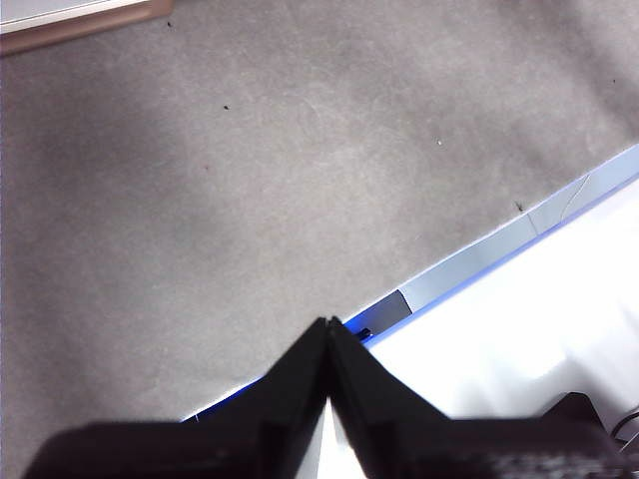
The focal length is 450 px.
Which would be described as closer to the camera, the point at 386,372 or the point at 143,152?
the point at 386,372

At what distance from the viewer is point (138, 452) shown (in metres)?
0.05

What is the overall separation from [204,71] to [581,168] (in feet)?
1.20

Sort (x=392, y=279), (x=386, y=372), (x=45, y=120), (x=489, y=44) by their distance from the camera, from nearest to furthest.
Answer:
(x=386, y=372) < (x=45, y=120) < (x=392, y=279) < (x=489, y=44)

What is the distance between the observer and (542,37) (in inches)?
18.30

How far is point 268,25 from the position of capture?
0.37 metres

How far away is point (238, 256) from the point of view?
12.88 inches

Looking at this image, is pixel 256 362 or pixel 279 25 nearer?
pixel 256 362

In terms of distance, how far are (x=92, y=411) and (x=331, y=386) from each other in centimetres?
23.4

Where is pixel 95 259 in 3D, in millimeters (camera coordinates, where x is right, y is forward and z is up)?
(-151, 296, -13)

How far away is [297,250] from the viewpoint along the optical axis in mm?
343

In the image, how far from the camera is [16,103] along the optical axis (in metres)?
0.30

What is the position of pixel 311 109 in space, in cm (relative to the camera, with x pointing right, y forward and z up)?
(-1.3, 36.6, 10.6)

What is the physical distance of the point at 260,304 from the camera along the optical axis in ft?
1.07

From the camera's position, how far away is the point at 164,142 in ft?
1.06

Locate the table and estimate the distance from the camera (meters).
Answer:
(251, 180), 0.340 meters

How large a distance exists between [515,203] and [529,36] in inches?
7.06

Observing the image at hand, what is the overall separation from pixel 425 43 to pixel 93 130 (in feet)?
0.95
